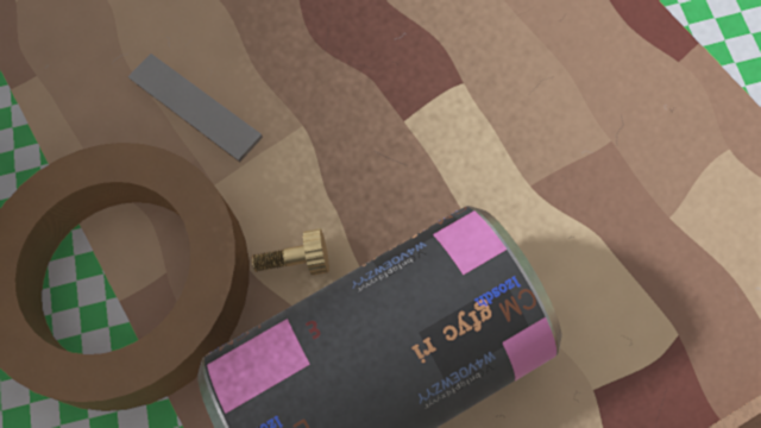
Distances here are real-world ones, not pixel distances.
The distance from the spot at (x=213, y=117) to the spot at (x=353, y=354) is 0.163 m.
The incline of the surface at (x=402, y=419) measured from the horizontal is 57°.
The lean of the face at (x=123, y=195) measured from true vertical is 0°.
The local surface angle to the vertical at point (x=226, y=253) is 90°.
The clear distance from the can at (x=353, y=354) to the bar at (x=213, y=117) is 0.091 m.
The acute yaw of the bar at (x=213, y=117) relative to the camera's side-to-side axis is 39°.
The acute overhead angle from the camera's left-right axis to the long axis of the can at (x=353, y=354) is 30°.
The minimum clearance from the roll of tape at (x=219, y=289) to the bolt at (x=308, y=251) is 0.004 m.
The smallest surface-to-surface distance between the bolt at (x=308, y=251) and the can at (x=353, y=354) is 0.020 m.
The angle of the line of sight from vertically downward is 23°.
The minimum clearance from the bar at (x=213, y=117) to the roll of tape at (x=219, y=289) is 0.017 m.
